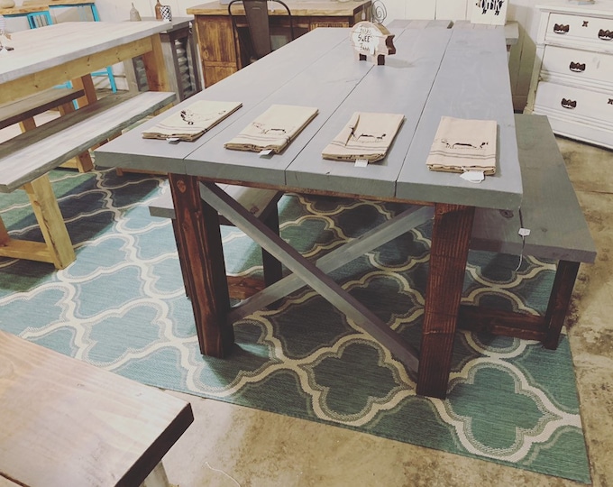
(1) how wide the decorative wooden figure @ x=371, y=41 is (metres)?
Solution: 0.18
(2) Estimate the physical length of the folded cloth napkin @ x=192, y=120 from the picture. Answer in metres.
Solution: 0.30
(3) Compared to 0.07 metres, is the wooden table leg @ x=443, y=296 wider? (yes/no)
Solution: Yes
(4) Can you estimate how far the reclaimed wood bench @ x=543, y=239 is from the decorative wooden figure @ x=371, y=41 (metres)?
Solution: 0.99
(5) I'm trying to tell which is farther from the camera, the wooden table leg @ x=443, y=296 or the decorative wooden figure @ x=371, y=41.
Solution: decorative wooden figure
